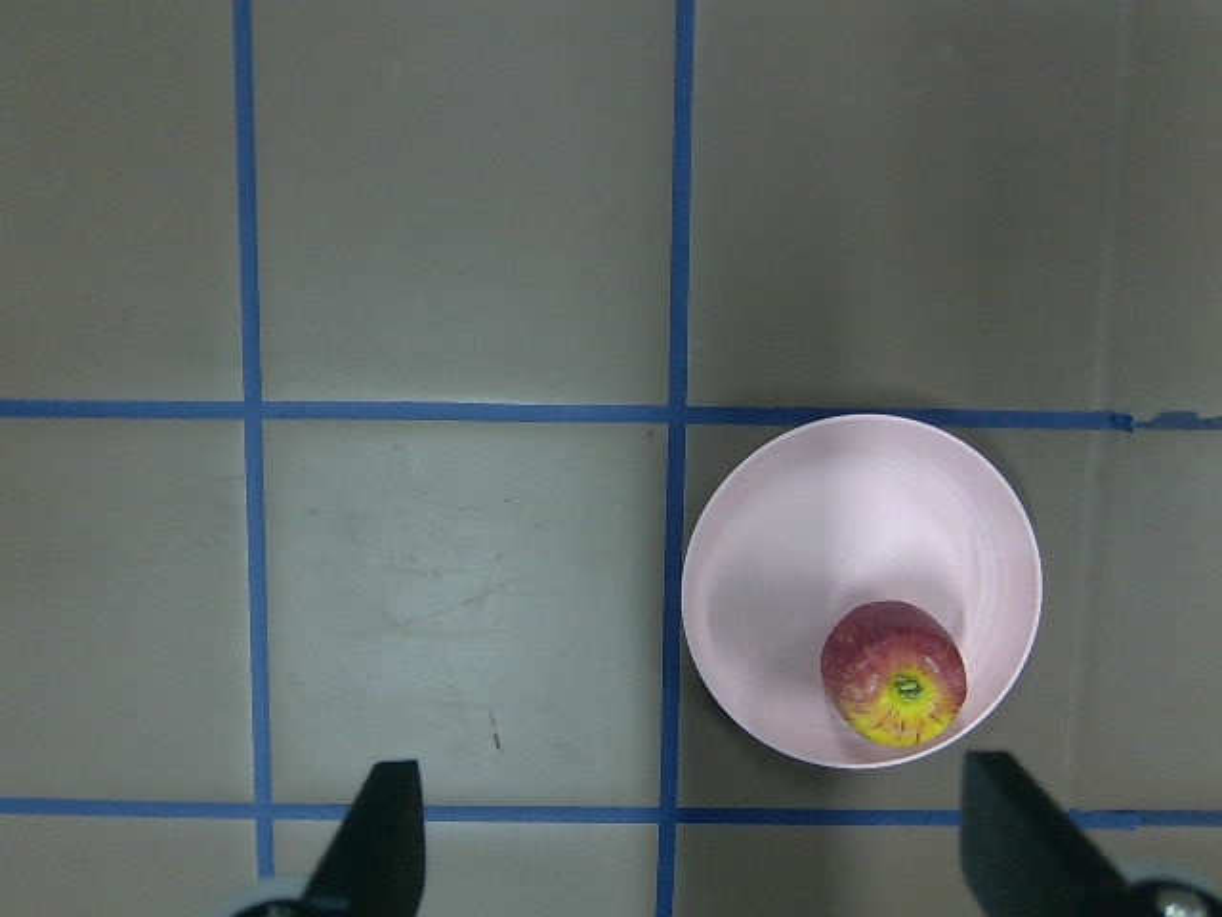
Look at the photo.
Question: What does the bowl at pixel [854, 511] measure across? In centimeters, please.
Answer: About 19.9 centimeters

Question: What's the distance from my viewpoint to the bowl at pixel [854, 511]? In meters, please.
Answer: About 0.506 meters

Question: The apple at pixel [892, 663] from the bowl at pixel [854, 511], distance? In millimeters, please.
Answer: About 95 millimeters

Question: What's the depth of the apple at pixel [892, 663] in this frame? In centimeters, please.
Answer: About 44.6 centimeters

